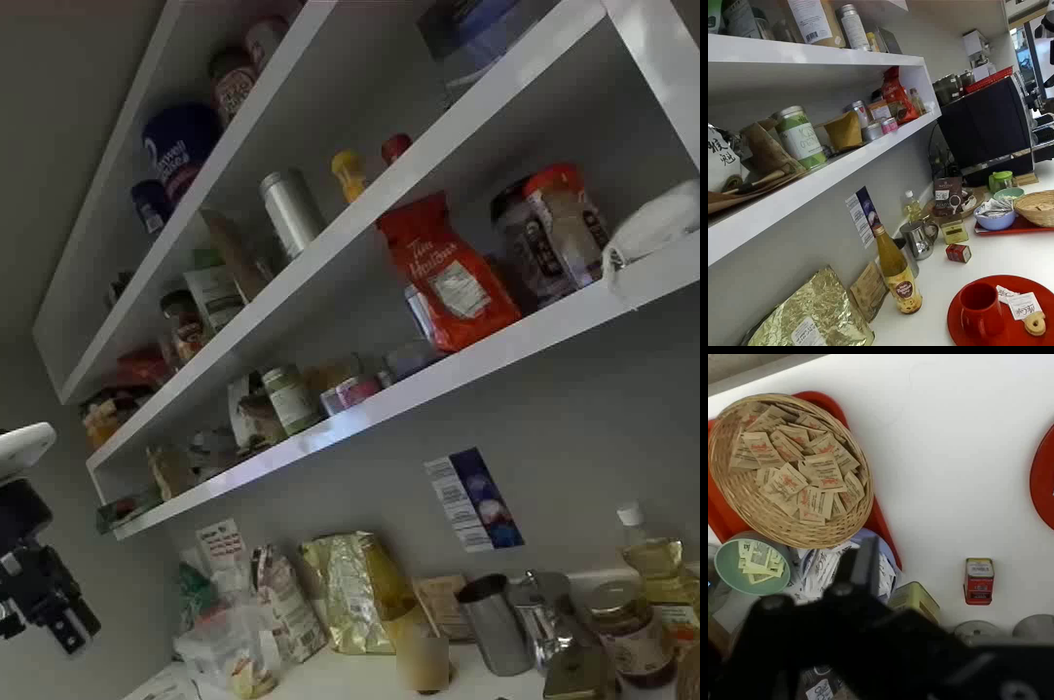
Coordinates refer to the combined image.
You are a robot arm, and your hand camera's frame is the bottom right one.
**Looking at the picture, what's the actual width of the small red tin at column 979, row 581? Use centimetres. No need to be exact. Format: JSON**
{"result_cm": 5}

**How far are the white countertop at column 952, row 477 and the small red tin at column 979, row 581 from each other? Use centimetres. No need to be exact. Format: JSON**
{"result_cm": 19}

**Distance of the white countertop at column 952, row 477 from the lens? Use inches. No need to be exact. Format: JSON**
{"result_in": 23}

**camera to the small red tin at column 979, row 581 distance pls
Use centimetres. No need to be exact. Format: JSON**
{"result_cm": 65}

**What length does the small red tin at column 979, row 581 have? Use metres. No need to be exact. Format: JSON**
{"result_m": 0.08}

